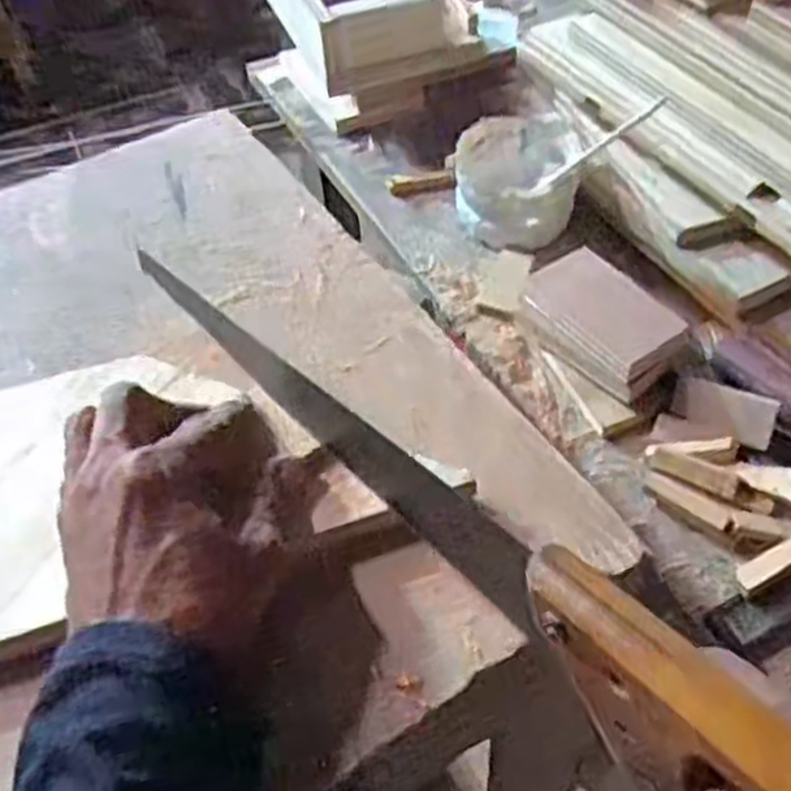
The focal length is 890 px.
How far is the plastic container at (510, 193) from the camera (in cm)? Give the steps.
Opposite edges: (521, 116), (521, 252)
Physical span: about 9.9 cm
Span in pixels = 252 - 116 = 136 px
Depth = focal length * physical span / span in pixels = 890 * 9.9 / 136 = 64.8 cm
